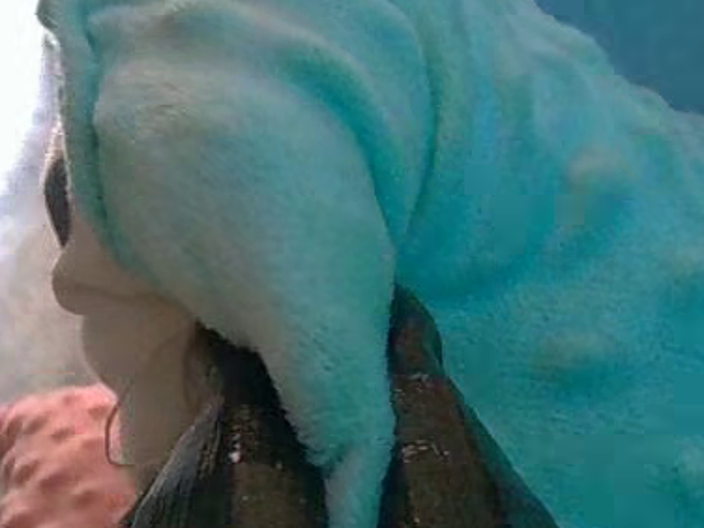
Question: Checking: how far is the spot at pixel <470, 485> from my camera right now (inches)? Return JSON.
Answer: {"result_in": 2.4}

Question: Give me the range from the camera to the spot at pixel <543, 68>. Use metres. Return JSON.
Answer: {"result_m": 0.132}

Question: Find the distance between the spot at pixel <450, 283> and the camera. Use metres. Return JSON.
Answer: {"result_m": 0.113}

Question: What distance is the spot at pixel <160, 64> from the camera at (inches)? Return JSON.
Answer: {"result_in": 3.5}

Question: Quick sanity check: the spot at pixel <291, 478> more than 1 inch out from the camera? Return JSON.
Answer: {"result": true}

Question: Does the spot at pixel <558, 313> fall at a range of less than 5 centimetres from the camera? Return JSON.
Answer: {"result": false}

